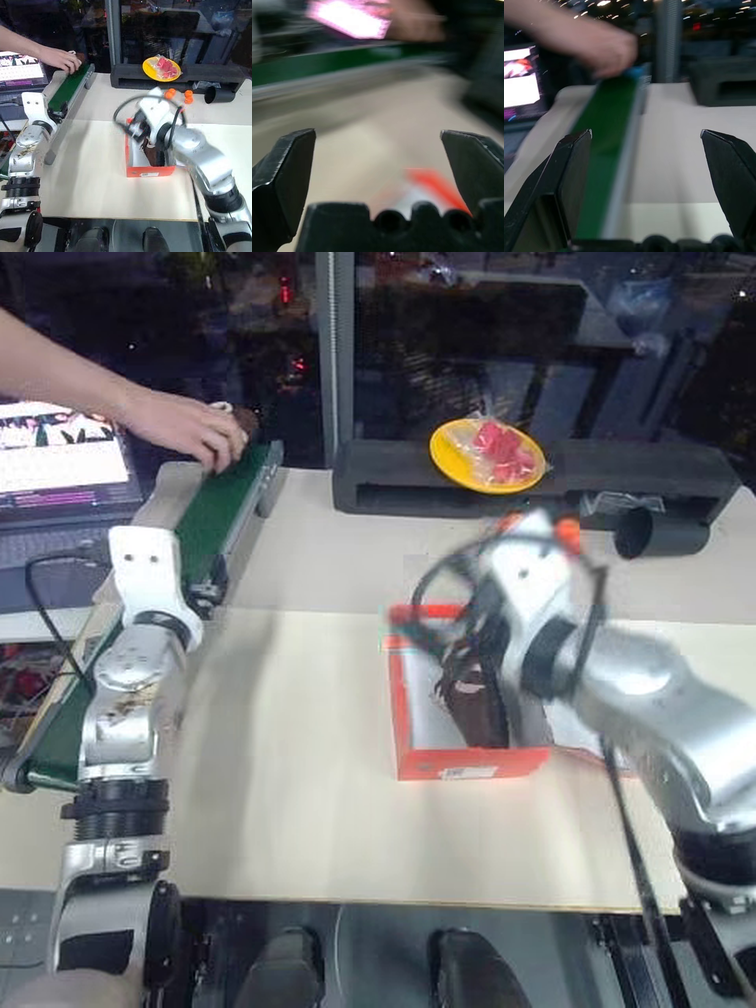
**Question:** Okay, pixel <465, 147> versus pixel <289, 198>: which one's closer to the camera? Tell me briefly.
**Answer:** Looks like pixel <289, 198>.

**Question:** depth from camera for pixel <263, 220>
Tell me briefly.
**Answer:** 5.9 centimeters.

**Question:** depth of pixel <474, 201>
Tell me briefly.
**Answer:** 8.0 centimeters, roughly.

